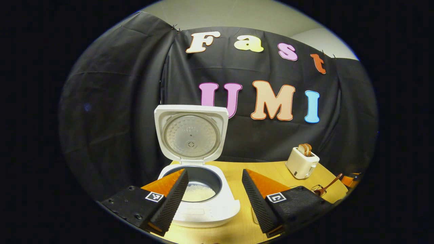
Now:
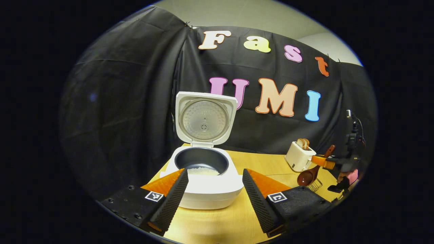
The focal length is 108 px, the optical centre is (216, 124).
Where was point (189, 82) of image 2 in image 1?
[177, 90]
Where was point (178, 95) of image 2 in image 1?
[156, 110]
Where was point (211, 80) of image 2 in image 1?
[200, 86]
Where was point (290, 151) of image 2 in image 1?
[291, 158]
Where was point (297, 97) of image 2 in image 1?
[295, 98]
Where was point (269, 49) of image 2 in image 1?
[262, 48]
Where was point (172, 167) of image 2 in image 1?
hidden
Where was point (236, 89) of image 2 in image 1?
[228, 94]
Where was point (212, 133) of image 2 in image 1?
[202, 150]
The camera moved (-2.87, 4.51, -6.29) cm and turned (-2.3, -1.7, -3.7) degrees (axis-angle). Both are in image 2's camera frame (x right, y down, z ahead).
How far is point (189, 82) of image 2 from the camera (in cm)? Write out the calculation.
In image 1: (177, 90)
Lens distortion: too large to triangulate
Depth by eye ≈ 75.5 cm
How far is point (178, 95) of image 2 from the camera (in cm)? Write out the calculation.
In image 1: (156, 110)
Lens distortion: too large to triangulate
Depth by eye ≈ 34.0 cm
